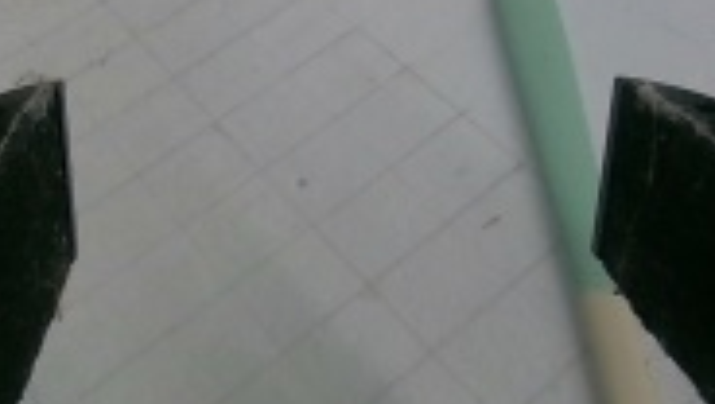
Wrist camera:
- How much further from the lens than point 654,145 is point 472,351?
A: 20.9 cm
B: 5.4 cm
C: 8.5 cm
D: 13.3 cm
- C
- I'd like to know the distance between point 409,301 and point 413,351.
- 1.1 cm.
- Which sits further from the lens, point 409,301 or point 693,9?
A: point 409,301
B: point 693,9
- B
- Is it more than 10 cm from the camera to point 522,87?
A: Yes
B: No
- A
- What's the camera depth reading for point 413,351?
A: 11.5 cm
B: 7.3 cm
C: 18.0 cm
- C
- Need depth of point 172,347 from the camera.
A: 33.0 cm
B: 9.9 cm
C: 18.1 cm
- C
